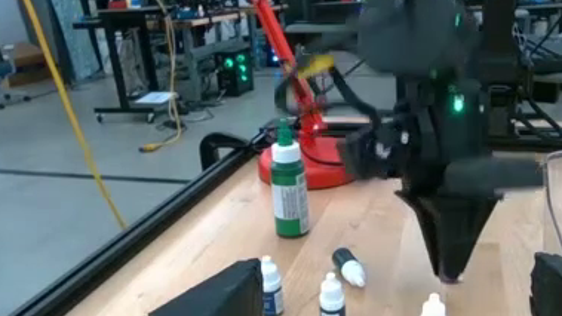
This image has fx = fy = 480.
- Depth of pixel <196, 226> from the viewer? In centimetres, please.
- 53.3 centimeters
- How far is pixel <387, 55> to pixel <278, 233>? In centimetres, please.
- 25.9 centimeters
- Work out whether pixel <144, 140> or pixel <387, 55> is the more distant one.
- pixel <144, 140>
- Range to pixel <278, 233>? In centimetres, please.
- 49.6 centimeters
